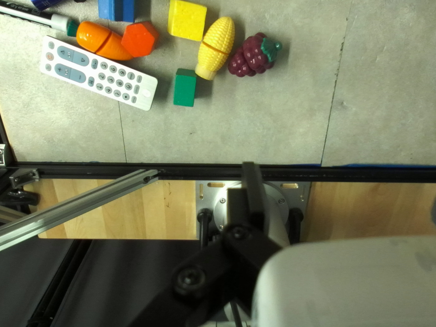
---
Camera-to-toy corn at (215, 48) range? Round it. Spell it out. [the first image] Thirty-nine centimetres.
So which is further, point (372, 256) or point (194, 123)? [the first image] Point (194, 123).
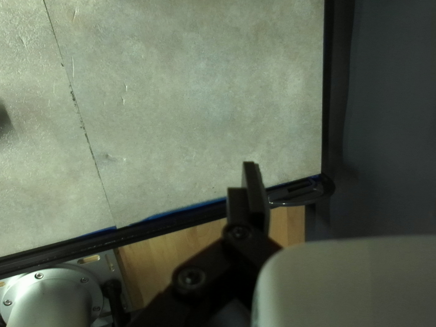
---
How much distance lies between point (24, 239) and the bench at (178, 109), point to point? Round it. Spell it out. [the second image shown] Twenty-five centimetres.
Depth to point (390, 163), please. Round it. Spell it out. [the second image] Forty-four centimetres.
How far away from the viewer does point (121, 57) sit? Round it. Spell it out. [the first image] Forty-one centimetres.
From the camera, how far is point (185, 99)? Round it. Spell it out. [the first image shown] Forty-two centimetres.
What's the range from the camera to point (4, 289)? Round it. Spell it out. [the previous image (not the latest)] Ninety-seven centimetres.
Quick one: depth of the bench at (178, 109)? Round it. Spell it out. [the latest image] Thirty-nine centimetres.
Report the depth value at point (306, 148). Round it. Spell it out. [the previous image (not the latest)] Fifty centimetres.
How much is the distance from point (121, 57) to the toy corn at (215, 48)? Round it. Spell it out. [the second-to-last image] Twelve centimetres.
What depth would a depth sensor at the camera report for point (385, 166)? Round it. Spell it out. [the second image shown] Forty-five centimetres.
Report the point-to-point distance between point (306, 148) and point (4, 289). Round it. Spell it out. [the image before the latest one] One hundred centimetres.
